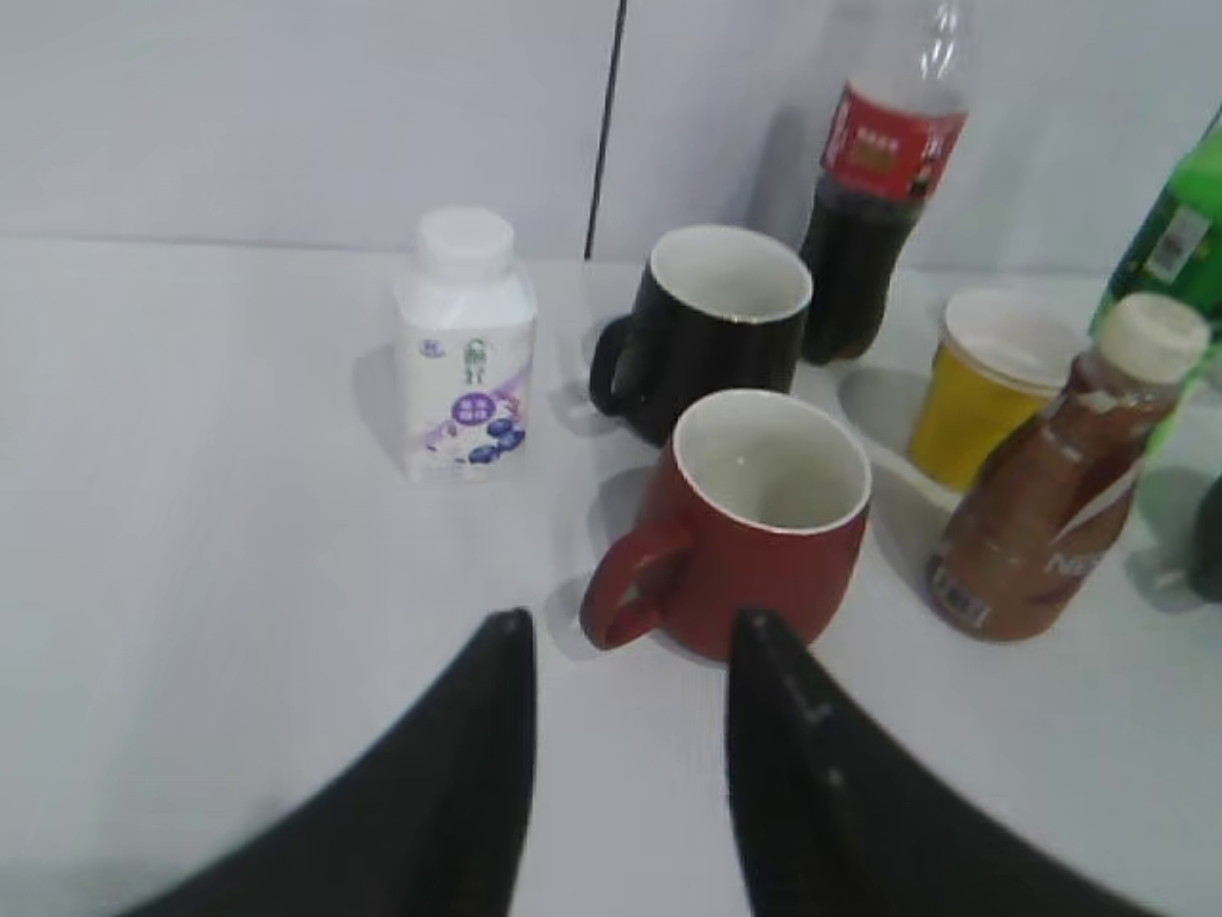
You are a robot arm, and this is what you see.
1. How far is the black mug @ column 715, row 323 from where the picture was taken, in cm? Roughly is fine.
42 centimeters
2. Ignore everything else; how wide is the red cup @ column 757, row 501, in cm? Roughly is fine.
8 centimeters
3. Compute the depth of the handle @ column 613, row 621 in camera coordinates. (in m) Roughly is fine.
0.37 meters
